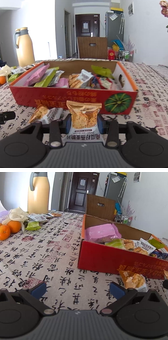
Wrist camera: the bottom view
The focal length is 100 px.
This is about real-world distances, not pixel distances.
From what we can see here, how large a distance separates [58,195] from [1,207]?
299.3 centimetres

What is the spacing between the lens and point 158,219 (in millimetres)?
1005

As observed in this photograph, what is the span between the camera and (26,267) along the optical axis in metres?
0.180

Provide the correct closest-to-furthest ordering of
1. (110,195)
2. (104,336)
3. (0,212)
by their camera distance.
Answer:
(104,336)
(0,212)
(110,195)

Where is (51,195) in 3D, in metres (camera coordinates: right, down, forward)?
(-0.822, -1.617, 2.163)

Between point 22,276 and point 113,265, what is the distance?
0.183 meters

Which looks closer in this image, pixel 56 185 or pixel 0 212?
pixel 0 212

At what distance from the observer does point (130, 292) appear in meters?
0.084

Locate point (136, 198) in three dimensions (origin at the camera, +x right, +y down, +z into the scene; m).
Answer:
(1.132, -1.214, 1.607)

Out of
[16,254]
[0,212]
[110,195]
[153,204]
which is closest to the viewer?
[16,254]

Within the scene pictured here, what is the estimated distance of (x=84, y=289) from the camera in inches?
6.66

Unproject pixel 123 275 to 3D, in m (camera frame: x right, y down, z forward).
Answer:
(0.083, 0.040, 0.194)

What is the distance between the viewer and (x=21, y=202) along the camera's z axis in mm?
2188

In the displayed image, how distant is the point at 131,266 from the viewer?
0.197 meters

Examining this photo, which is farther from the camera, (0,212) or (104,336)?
(0,212)

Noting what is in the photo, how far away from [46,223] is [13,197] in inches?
120.35

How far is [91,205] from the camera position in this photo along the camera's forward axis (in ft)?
3.424

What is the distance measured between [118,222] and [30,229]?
2.098 meters

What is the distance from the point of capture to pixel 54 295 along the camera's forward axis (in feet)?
0.486

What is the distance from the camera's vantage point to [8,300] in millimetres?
57

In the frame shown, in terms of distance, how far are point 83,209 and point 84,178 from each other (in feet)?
5.147

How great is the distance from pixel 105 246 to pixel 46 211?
0.518 metres
